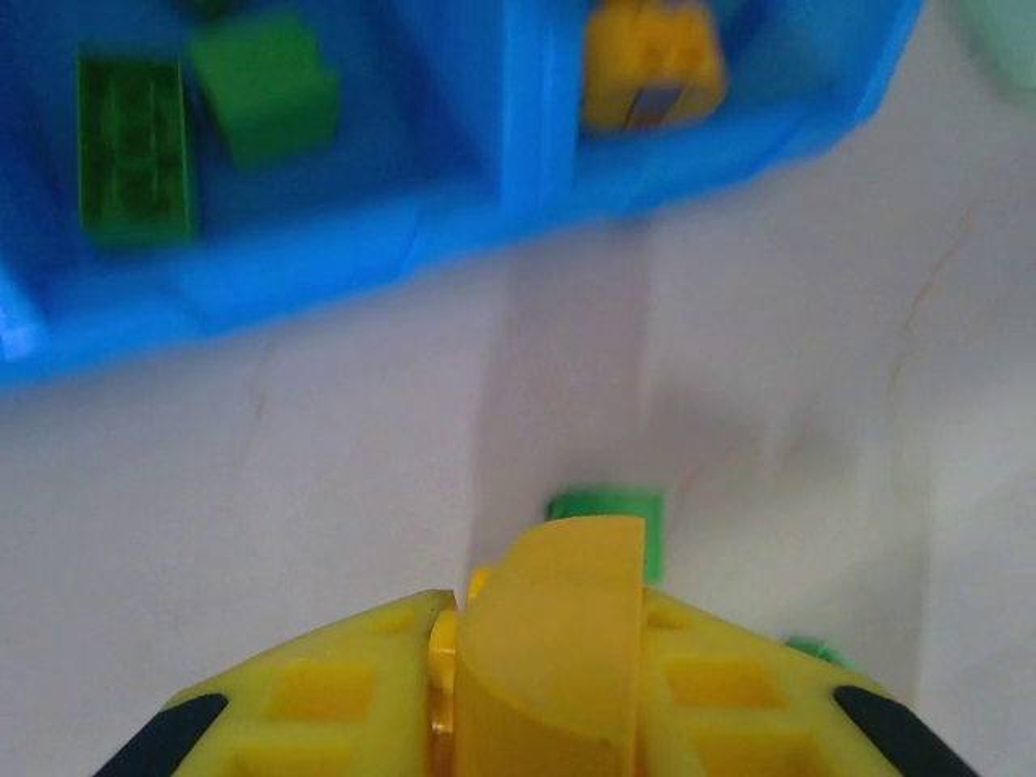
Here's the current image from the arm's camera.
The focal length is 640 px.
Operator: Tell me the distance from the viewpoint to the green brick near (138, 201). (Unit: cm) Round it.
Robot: 20
